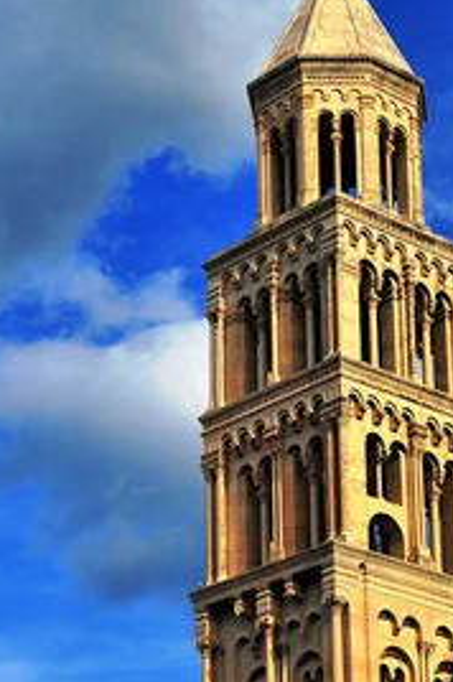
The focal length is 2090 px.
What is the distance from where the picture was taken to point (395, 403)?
260 ft

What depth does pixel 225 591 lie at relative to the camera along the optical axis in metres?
78.0

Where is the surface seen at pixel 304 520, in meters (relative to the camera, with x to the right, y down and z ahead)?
(2.90, 6.70, 77.89)

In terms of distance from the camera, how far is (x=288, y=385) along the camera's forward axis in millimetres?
79574

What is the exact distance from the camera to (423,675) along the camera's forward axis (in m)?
74.8

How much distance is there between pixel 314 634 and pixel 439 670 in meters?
4.88

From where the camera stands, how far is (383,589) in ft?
246

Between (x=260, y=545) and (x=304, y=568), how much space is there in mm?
4398

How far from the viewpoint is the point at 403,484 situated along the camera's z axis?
257 ft

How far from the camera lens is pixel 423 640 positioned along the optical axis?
247 ft

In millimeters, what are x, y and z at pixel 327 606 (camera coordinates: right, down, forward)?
(3570, 9433, 73799)

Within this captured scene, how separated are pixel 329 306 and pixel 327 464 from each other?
6.25 meters

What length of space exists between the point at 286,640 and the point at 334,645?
3412 mm

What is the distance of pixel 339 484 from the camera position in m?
75.7

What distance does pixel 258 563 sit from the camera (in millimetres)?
78964

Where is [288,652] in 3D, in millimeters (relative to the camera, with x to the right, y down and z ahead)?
(2260, 11289, 75239)

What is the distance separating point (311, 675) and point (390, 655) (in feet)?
9.65
